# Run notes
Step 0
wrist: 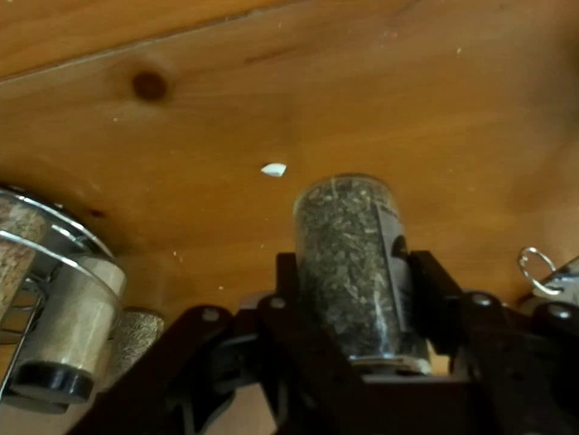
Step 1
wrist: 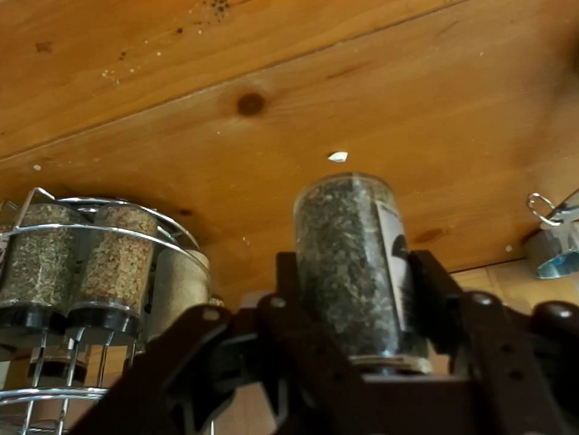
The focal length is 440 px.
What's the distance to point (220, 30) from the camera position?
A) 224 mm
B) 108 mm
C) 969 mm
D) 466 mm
A)
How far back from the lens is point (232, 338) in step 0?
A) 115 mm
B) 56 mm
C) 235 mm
A)
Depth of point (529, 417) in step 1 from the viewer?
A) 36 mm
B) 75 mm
B)
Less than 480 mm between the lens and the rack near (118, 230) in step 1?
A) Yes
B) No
A)
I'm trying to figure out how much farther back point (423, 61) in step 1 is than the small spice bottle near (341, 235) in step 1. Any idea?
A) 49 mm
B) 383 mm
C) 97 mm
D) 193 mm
C)
